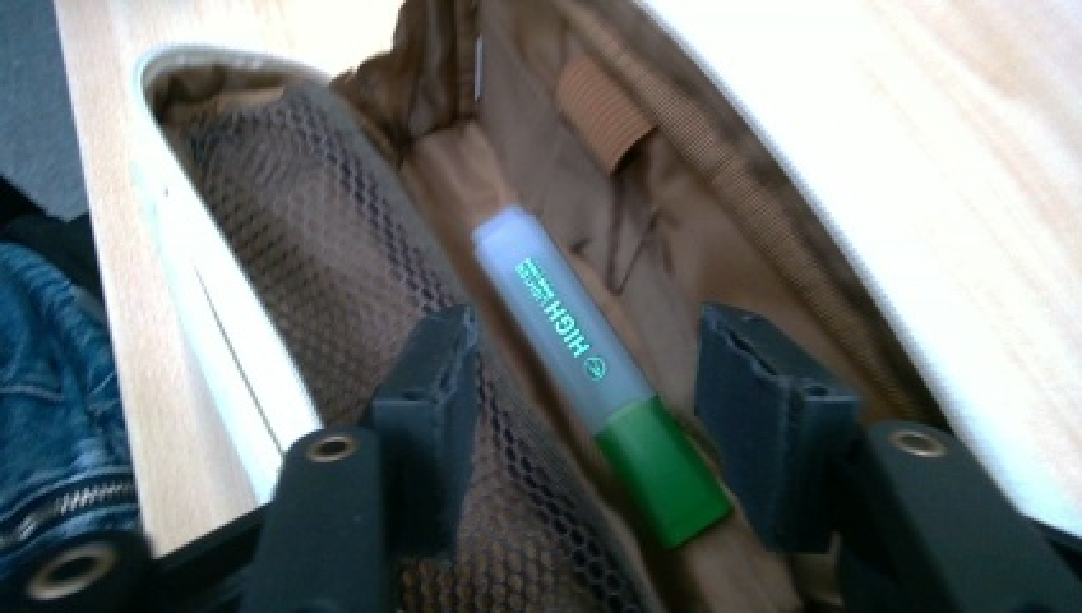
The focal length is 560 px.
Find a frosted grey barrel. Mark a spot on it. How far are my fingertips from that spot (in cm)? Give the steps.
Where the fingertips would meet: pixel (584, 338), depth ≈ 11.2 cm
Frosted grey barrel: pixel (588, 394), depth ≈ 17.3 cm
Forward = object depth − fingertip depth = 17.3 − 11.2 = 6.1 cm
Right of the fingertips ≈ 0.6 cm
Down from the fingertips ≈ 2.1 cm
Straight-line distance = √(forward² + right² + down²) = √(6.1² + 0.6² + 2.1²) = 6.5 cm
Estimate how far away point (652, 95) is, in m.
0.111
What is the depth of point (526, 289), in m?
0.185
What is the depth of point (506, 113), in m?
0.176
